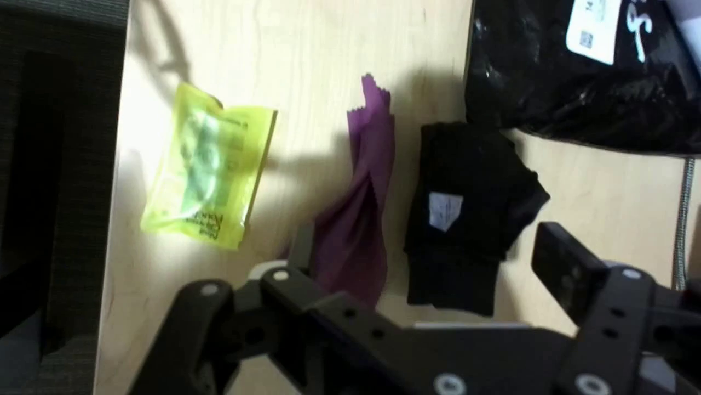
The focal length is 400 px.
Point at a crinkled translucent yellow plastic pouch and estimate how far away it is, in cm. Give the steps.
Location: (211, 176)
Endpoints: (191, 237), (225, 107)
Apparent size = √((225 − 191)² + (237 − 107)²) = 134 px
Real size ≈ 9.1 cm
Depth = focal length × real size ÷ apparent size = 400 × 9.1 ÷ 134 = 27.2 cm
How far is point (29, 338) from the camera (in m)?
0.856
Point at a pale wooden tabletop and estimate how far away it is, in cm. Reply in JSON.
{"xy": [306, 49], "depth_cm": 28.5}
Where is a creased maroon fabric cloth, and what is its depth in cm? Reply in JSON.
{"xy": [354, 236], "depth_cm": 29.4}
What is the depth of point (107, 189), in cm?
96.5
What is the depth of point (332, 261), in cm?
28.7
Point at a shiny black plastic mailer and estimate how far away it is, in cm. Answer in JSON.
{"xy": [575, 103], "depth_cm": 30.8}
